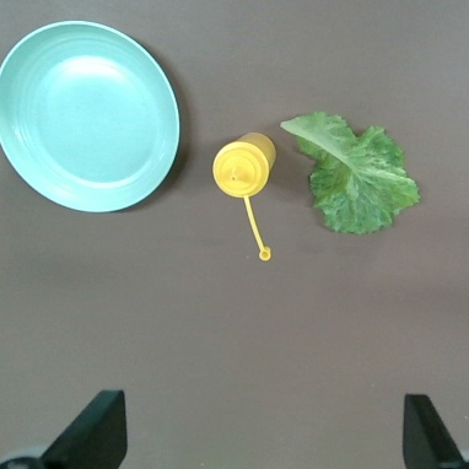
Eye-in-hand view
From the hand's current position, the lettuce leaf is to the right.
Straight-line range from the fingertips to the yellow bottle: 0.257 m.
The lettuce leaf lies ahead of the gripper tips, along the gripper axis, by 0.375 m.
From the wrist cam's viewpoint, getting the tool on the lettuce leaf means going up.
